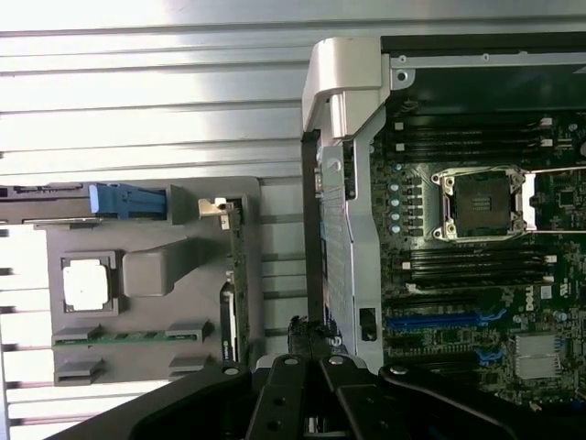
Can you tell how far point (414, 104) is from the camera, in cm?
About 32.4 centimeters.
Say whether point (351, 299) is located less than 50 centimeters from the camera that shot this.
Yes.
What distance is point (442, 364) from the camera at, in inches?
About 14.5 inches.
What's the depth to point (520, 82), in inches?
About 10.0 inches.
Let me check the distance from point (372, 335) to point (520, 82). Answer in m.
About 0.209 meters.
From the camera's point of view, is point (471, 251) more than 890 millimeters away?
No.
